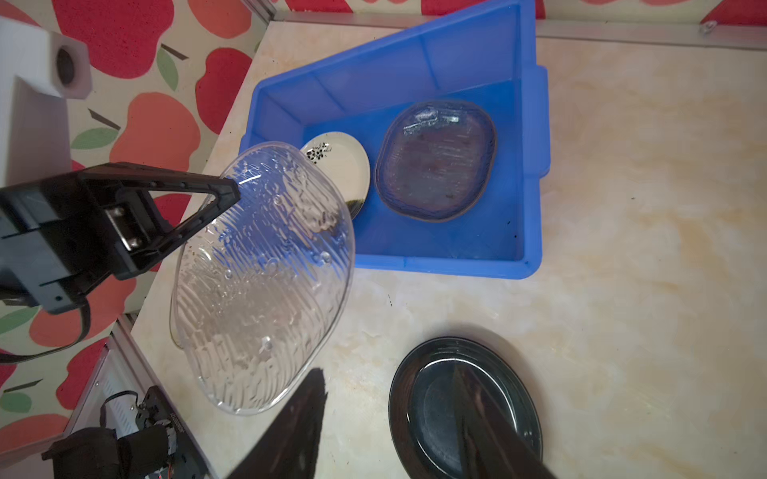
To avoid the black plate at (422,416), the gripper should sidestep left.
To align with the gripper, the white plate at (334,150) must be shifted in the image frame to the right.
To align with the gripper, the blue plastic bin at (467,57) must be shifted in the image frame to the left.
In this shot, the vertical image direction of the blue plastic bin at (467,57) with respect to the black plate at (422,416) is up.
